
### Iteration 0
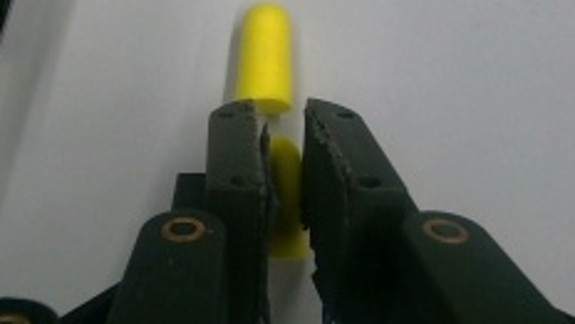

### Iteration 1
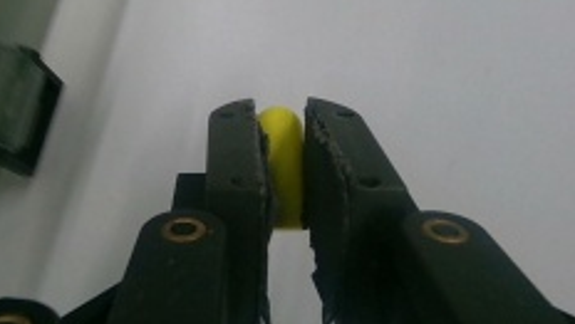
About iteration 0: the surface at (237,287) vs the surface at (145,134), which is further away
surface at (145,134)
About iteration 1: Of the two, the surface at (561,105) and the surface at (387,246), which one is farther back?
surface at (561,105)
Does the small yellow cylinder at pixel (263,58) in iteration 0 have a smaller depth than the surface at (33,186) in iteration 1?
yes
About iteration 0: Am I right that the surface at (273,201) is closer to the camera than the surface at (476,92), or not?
yes
